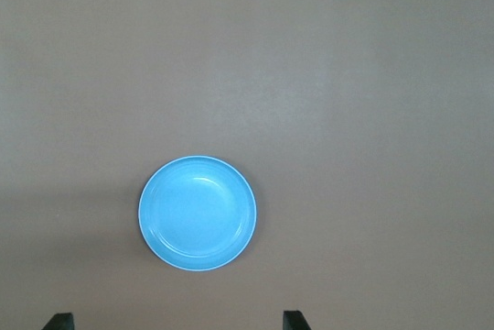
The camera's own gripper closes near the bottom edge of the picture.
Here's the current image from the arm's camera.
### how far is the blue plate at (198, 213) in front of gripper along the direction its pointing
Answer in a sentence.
The along-axis distance from the fingertips to the blue plate works out to 0.446 m.

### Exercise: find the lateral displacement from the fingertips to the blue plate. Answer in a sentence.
The left/right displacement of the blue plate relative to the tool tip is 0.007 m right.

